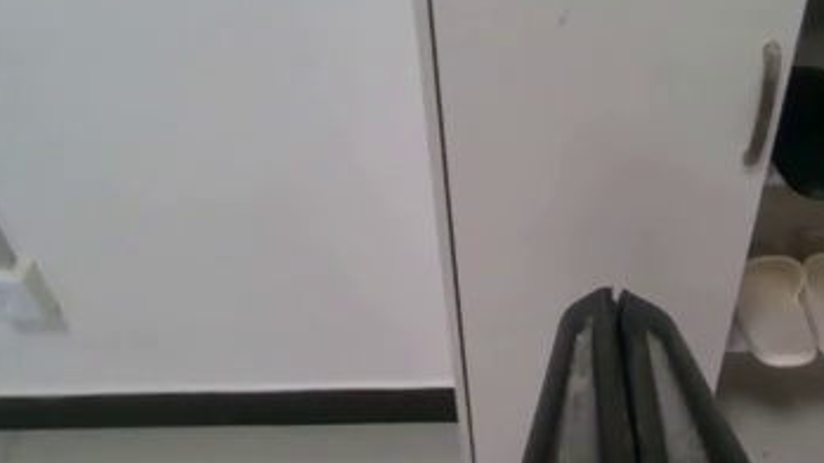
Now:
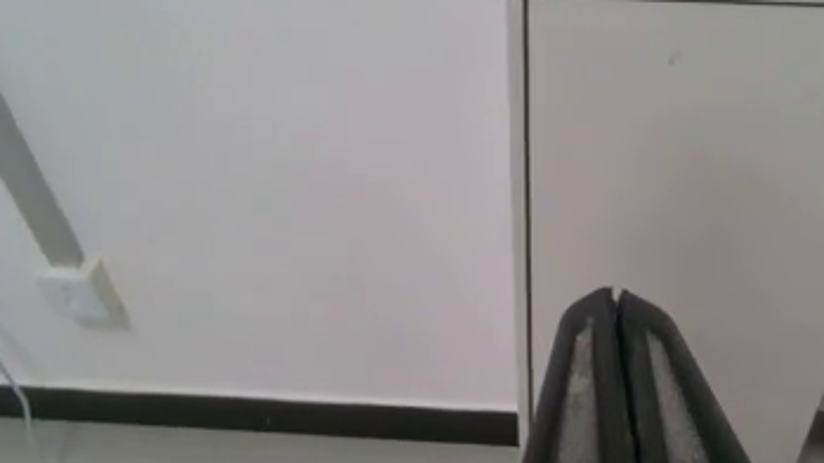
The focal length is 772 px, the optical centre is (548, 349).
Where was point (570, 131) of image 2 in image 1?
[476, 91]
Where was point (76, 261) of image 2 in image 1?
[8, 263]
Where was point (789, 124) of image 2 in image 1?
[671, 74]
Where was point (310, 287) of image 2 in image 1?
[246, 275]
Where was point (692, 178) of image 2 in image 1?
[591, 129]
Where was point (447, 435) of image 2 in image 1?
[391, 415]
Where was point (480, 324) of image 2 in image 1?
[415, 301]
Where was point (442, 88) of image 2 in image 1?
[361, 72]
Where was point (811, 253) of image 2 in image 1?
[703, 195]
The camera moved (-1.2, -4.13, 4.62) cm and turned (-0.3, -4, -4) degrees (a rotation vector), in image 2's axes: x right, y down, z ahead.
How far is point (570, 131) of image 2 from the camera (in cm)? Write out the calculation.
Same point in image 1: (476, 91)
Lens distortion: small
Without the rotation = (476, 91) rotated by (0.3, 4, 4) degrees = (548, 85)
Shift in y = 85 − 131 = -46 px
Pixels from centre = 85 − 349 = -264 px
Depth = (focal length × move down − pixels from centre × move ahead) ÷ shift = (772 × (-4.13) − (-264) × 4.62) ÷ (-46) = (-3188.36 − (-1219.68)) ÷ (-46) = -1968.68 ÷ (-46) = 42.8 cm
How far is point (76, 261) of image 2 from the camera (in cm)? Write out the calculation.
Same point in image 1: (8, 263)
Lens distortion: small
Without the rotation = (8, 263) rotated by (0.3, 4, 4) degrees = (91, 229)
Shift in y = 229 − 261 = -32 px
Pixels from centre = 229 − 349 = -120 px
Depth = (focal length × move down − pixels from centre × move ahead) ÷ shift = (772 × (-4.13) − (-120) × 4.62) ÷ (-32) = (-3188.36 − (-554.4)) ÷ (-32) = -2633.96 ÷ (-32) = 82.3 cm
